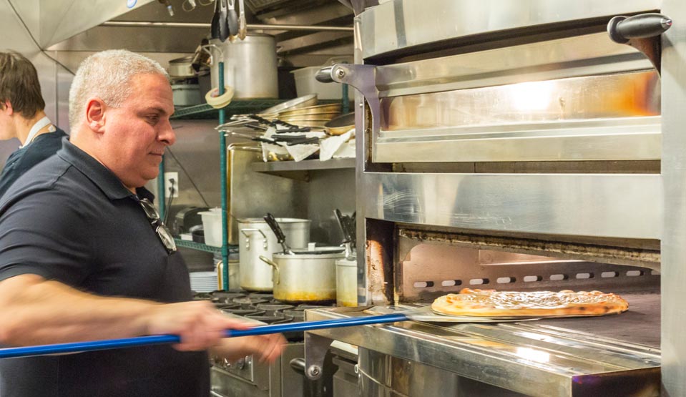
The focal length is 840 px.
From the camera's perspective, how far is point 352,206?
12.7 ft

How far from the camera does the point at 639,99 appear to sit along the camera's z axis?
1.28 m

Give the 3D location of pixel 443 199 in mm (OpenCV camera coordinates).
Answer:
(191, 1, 1596)

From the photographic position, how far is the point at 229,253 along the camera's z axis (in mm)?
4082

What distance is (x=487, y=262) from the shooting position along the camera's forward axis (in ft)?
6.47

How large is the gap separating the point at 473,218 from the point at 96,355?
0.81 meters

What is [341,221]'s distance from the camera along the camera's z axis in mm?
3207

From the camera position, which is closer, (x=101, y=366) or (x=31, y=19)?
(x=101, y=366)

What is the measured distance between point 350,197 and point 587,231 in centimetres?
259

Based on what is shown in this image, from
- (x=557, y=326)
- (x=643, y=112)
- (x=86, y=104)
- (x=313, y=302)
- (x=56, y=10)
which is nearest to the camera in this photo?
(x=643, y=112)

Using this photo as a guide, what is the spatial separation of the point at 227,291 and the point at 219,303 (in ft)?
1.48

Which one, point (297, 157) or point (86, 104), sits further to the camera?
point (297, 157)

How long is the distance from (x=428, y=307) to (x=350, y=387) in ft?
1.64

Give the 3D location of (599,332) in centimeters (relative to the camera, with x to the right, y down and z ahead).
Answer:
(45, 24, 148)

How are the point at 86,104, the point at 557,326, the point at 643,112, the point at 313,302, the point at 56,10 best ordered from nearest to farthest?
the point at 643,112, the point at 557,326, the point at 86,104, the point at 313,302, the point at 56,10

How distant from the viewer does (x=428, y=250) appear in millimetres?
1900

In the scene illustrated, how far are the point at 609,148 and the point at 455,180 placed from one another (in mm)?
348

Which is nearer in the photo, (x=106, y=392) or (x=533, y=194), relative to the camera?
(x=533, y=194)

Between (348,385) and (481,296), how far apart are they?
21.7 inches

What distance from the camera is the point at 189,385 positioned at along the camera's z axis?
1.87 meters

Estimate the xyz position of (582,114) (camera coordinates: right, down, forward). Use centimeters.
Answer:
(39, -14, 136)

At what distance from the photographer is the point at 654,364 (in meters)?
1.22

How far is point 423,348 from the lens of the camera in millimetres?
1428
